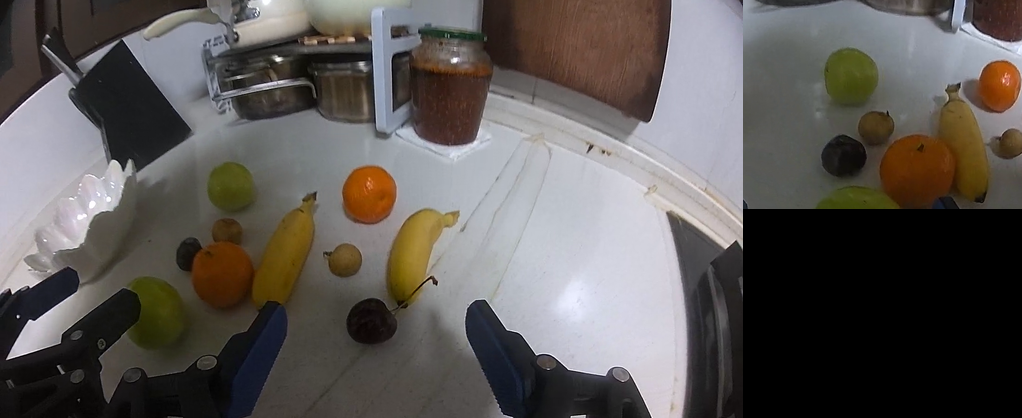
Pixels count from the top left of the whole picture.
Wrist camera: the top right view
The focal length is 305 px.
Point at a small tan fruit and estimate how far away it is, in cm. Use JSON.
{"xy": [1009, 143], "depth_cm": 20.9}
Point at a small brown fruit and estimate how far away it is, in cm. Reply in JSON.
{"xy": [876, 127], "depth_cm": 22.2}
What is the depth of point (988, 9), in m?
0.35
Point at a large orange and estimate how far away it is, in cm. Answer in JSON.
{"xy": [917, 171], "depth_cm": 17.3}
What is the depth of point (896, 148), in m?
0.18
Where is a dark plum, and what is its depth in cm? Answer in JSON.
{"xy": [844, 155], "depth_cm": 20.2}
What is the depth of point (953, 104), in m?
0.23
